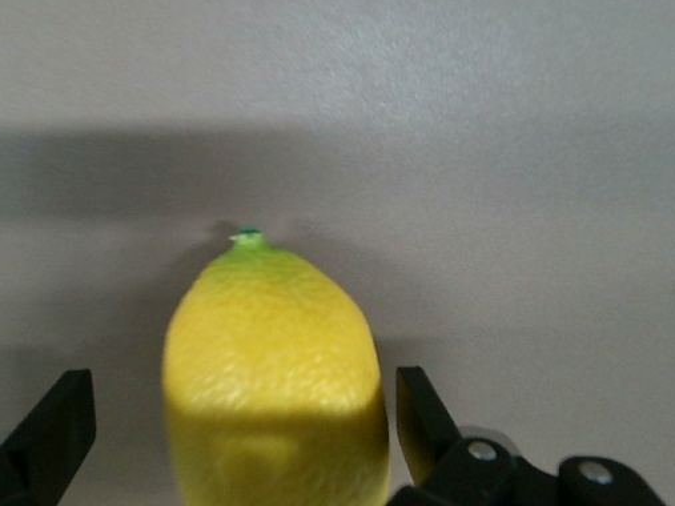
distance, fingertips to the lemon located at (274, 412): 5 centimetres
